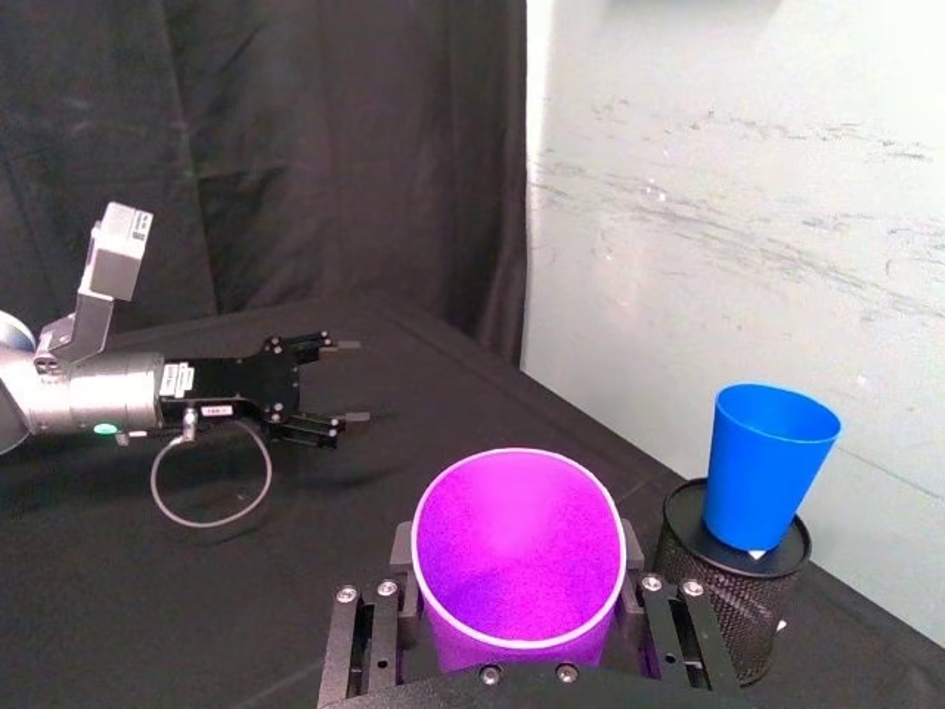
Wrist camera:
How long is the blue cup seen at (x=778, y=464) in actual size?
Estimated 0.09 m.

